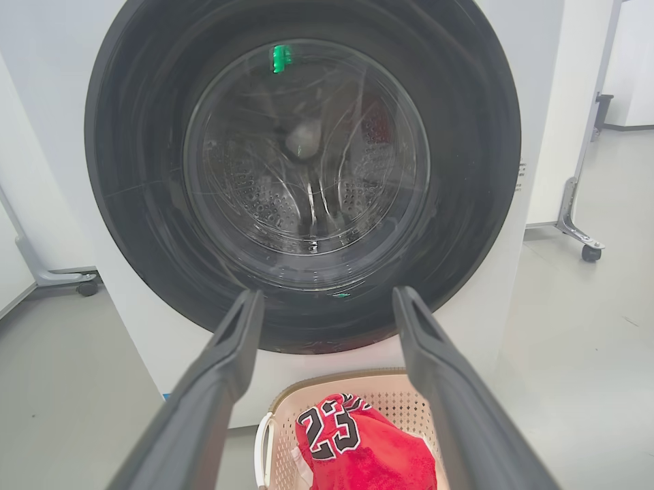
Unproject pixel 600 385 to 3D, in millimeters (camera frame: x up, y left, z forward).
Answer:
(-263, -510, 619)

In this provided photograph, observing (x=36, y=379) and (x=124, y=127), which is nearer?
(x=124, y=127)

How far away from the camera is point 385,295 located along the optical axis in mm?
432

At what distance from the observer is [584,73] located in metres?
0.888

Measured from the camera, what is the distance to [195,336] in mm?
480

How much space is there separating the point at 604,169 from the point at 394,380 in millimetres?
1988

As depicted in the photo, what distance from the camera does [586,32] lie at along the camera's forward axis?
32.96 inches

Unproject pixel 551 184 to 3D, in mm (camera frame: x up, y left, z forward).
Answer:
(189, -709, 1053)

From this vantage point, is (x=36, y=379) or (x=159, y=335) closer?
(x=159, y=335)

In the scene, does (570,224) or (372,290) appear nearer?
(372,290)

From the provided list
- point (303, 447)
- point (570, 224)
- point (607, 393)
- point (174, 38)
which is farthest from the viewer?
point (570, 224)

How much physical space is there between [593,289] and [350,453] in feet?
2.772

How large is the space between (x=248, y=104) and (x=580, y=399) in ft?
2.399

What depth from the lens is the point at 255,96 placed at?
0.371 m

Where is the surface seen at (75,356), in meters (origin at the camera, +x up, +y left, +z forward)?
(-0.265, 0.594, 0.779)

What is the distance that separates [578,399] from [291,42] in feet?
2.409

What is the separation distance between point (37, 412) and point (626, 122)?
3820 millimetres

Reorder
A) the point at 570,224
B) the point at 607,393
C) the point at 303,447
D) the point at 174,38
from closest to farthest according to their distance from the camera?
the point at 174,38 < the point at 303,447 < the point at 607,393 < the point at 570,224

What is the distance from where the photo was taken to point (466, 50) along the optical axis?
0.286 m

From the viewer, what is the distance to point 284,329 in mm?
436

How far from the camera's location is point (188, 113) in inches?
13.95

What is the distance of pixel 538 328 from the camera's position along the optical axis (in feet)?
2.527

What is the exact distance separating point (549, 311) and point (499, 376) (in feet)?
0.915
